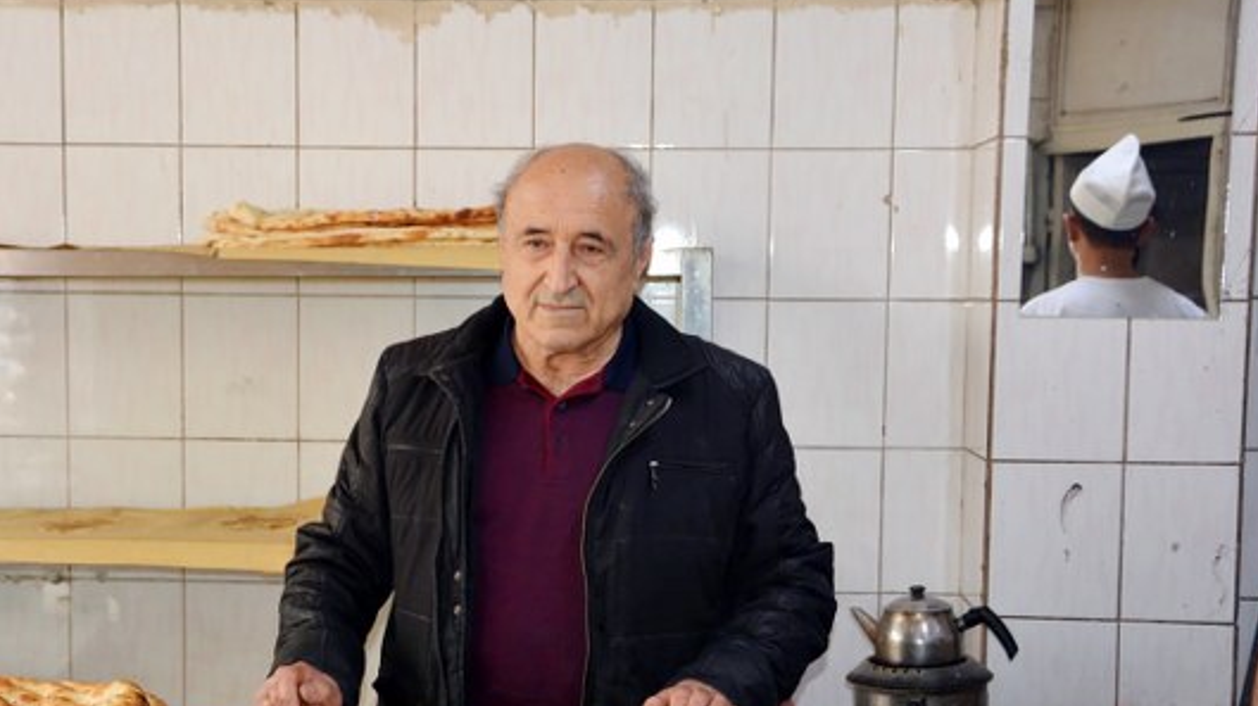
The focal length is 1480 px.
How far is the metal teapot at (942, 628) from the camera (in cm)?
262.9
